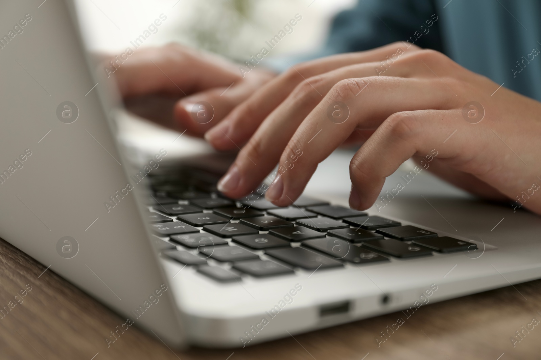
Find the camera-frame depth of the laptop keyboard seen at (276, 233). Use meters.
Around 0.229 m.

